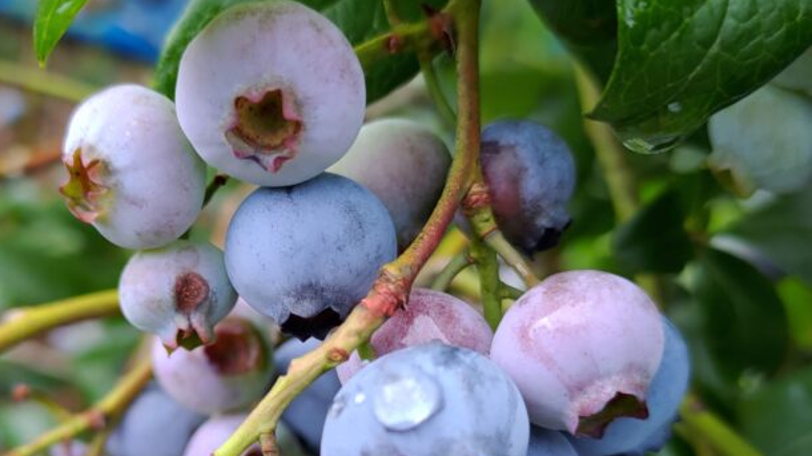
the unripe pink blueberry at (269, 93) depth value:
0.156 metres
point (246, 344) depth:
0.189 metres
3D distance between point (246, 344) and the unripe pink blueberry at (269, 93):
0.039 metres
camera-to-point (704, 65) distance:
0.158 metres
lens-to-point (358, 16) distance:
0.188 metres
